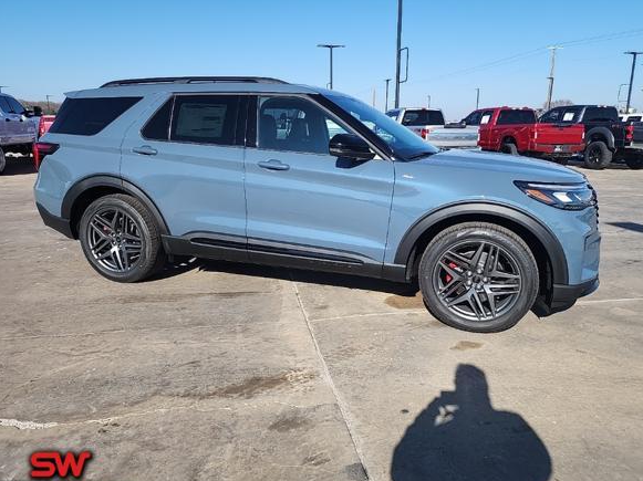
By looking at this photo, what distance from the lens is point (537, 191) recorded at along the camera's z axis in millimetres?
3460

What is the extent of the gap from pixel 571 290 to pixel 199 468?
2.67 m

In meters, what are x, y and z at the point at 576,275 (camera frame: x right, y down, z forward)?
(1.77, 0.25, 3.47)

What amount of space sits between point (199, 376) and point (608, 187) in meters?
12.4

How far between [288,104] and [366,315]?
5.93ft

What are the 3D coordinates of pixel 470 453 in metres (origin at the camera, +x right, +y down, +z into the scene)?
(0.71, 1.01, 2.37)

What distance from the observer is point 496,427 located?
257cm

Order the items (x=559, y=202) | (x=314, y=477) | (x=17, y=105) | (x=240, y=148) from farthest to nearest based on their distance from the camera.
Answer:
1. (x=17, y=105)
2. (x=240, y=148)
3. (x=559, y=202)
4. (x=314, y=477)

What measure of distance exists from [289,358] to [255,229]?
1.20 meters

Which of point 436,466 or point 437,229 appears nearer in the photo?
point 436,466

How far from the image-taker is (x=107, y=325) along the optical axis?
379 cm

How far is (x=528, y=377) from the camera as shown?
3051 millimetres

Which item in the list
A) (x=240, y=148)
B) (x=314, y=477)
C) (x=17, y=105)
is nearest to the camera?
(x=314, y=477)

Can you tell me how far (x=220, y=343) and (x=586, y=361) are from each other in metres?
2.45

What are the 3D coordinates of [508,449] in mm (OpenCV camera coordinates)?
(898, 1004, 2398)

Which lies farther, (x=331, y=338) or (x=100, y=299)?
(x=100, y=299)

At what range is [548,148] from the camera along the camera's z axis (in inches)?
631

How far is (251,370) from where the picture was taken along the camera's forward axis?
3.13 metres

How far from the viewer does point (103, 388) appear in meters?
2.92

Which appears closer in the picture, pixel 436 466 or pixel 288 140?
pixel 436 466

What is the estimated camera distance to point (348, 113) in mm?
3978

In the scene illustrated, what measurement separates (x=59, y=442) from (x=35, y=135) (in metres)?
16.0

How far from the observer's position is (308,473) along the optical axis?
2233 mm
